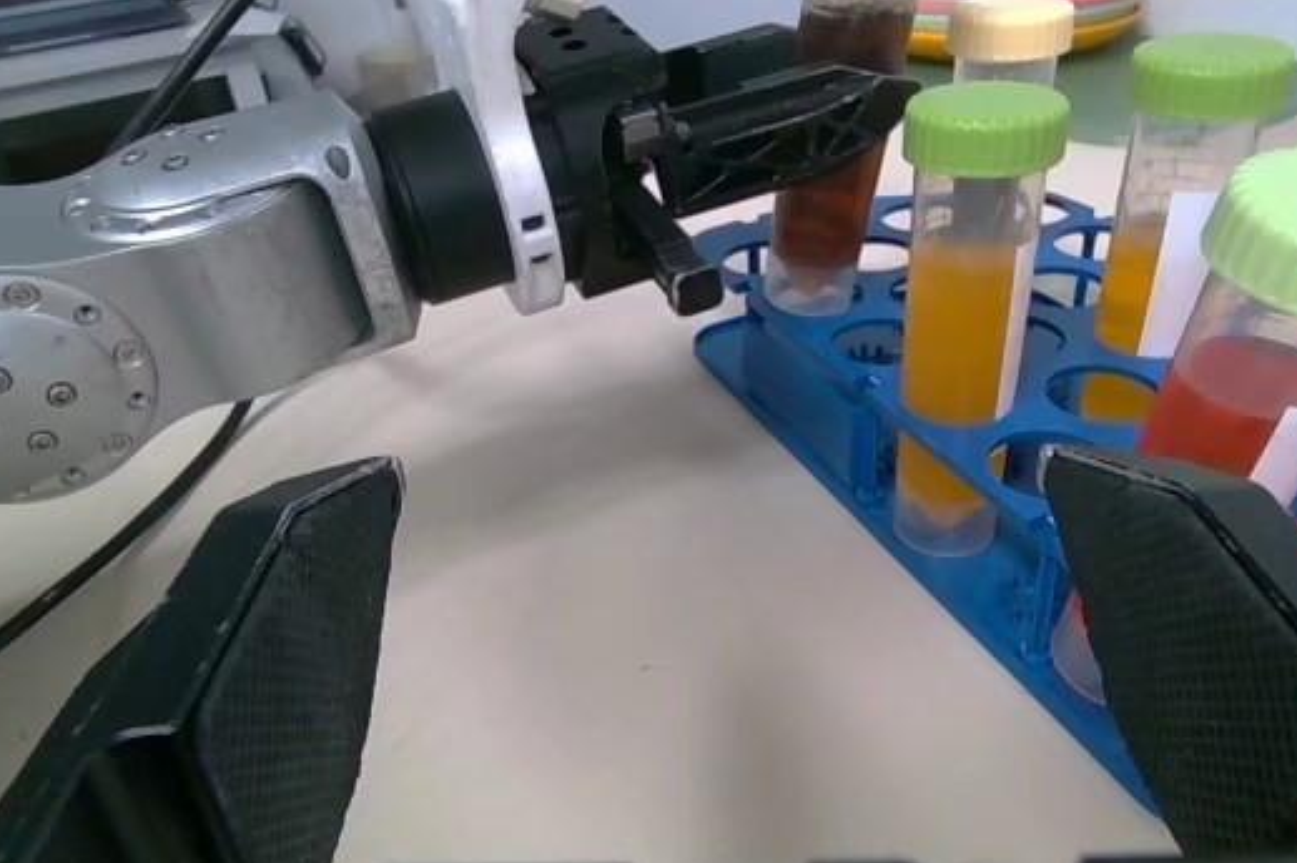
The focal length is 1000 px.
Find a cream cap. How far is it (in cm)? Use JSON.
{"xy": [1012, 26], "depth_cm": 26.5}
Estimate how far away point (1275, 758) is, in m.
0.066
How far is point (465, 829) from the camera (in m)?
0.206
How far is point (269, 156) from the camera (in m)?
0.204
